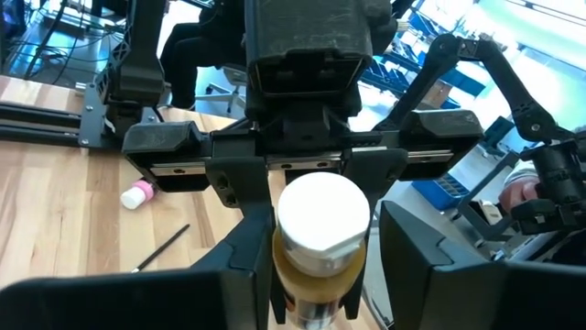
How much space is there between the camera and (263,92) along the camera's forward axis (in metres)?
0.139

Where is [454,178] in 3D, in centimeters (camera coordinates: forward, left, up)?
(318.0, -172.0, -11.2)

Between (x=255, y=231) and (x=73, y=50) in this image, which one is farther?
(x=73, y=50)

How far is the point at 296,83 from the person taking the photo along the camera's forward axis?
0.435 ft

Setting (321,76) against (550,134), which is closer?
(321,76)

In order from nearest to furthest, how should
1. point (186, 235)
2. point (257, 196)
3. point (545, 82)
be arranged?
1. point (257, 196)
2. point (186, 235)
3. point (545, 82)

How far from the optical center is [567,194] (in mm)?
522

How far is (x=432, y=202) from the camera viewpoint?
2919mm

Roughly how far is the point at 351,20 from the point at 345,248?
0.275 feet

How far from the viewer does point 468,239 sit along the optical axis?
267.7cm

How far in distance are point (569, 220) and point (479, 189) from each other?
2.576 metres

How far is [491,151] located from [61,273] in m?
4.614

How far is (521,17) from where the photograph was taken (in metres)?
4.122

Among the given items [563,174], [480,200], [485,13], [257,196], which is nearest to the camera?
[257,196]

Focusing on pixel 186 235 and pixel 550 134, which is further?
pixel 550 134

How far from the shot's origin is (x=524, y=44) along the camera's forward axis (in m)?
4.139

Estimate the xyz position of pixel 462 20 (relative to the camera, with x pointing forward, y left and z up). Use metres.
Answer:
(4.513, -2.581, 2.261)

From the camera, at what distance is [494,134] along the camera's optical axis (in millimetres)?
3867

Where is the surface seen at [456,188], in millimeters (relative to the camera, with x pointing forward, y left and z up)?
(2975, -1628, -207)

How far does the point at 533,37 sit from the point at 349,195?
5.474m

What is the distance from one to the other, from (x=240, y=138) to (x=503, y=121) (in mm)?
4567

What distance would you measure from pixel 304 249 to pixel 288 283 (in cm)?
2.2

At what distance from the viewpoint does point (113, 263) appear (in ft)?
1.217
